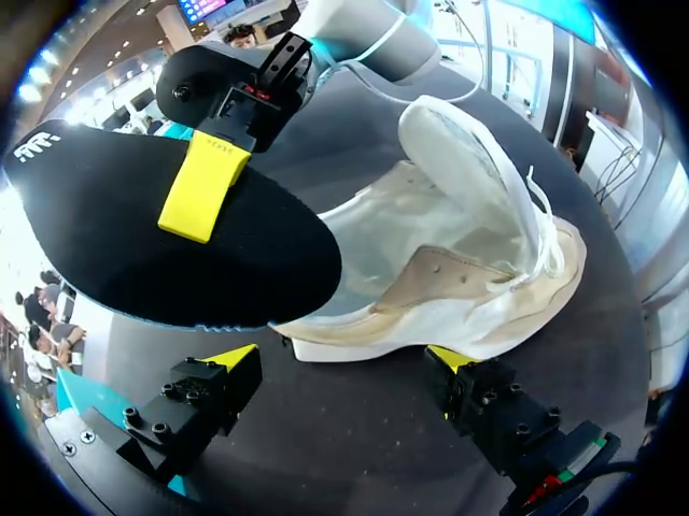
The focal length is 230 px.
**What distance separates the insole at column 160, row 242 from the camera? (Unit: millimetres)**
about 61 millimetres

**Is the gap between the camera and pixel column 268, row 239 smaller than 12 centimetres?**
yes

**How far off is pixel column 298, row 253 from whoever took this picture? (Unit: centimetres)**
about 9.7 centimetres

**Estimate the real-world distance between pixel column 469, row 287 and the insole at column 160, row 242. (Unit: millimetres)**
about 131 millimetres

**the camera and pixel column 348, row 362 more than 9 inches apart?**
no

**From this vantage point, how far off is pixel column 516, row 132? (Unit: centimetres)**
about 27.8 centimetres

